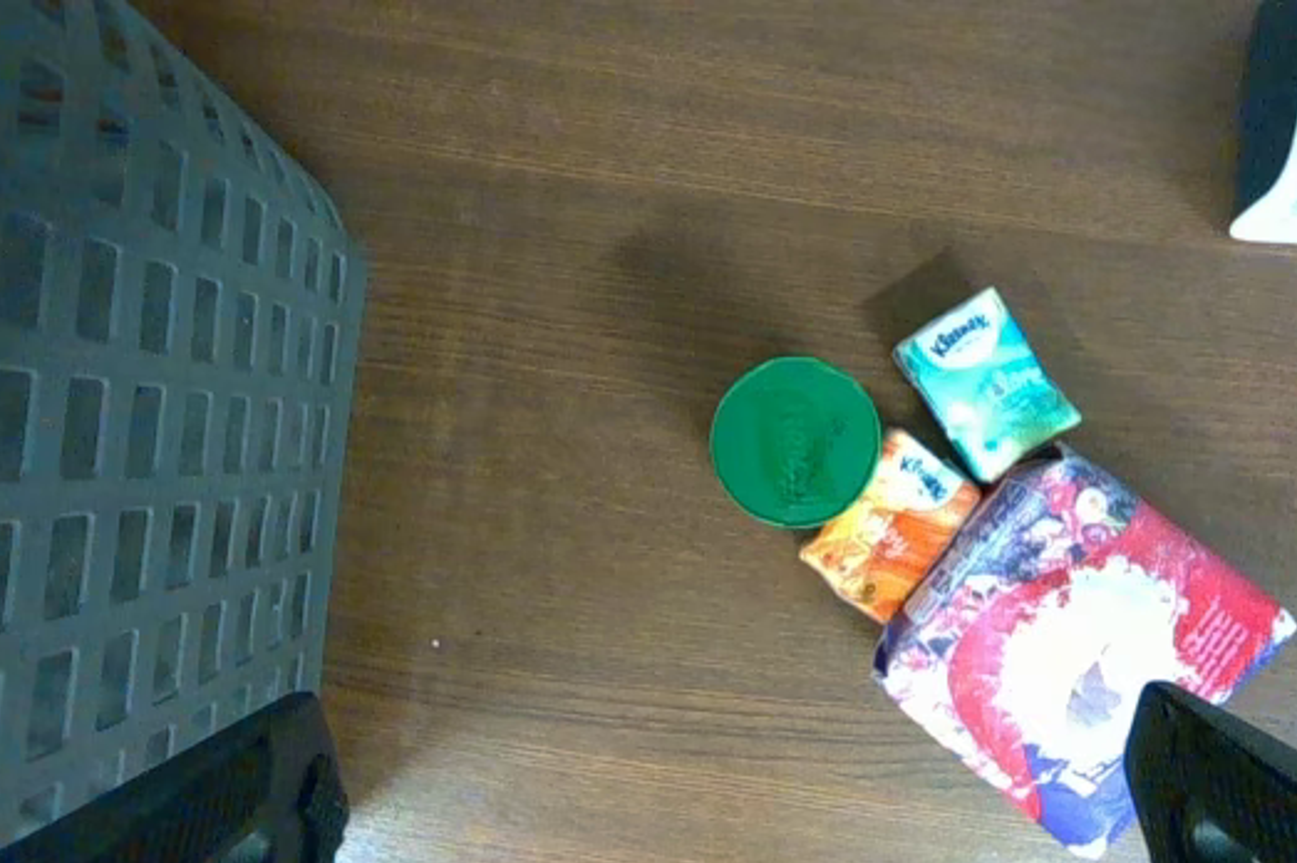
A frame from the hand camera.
What gripper opening do I need for the green lid at (797, 435)?
Answer: 6.4 cm or so.
I need the width of the teal packet at (968, 363).
Answer: Just about 5.0 cm.
The length of the teal packet at (968, 363) is what?
Answer: Around 7.1 cm long.
Estimate depth: the grey basket at (152, 271).
Answer: That's 23.9 cm.
Please identify which of the green lid at (797, 435) and the teal packet at (968, 363) is nearest the camera.
Answer: The green lid, by the look of it.
